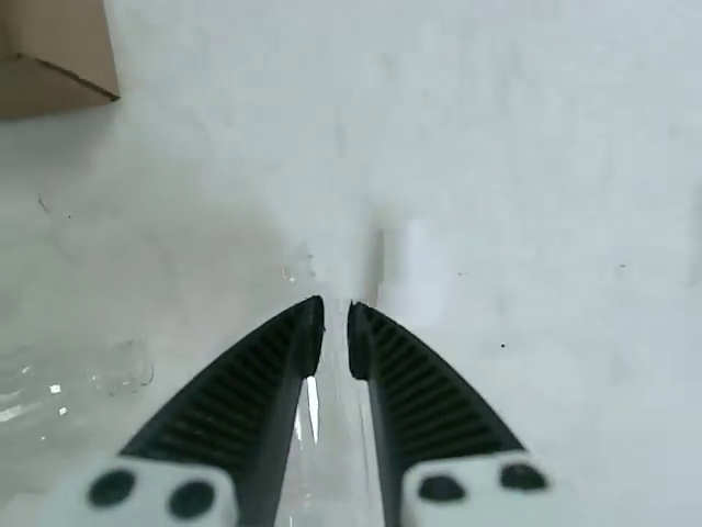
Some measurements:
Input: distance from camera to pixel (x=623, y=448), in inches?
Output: 7.9 in.
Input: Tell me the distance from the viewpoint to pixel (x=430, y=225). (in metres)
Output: 0.193 m.
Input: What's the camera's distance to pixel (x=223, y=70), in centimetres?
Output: 18.9 cm.
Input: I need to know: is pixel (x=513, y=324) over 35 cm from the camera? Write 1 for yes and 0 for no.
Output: 0
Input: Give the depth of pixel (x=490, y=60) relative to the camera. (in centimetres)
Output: 18.6 cm.
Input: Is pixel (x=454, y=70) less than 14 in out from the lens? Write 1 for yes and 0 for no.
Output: 1
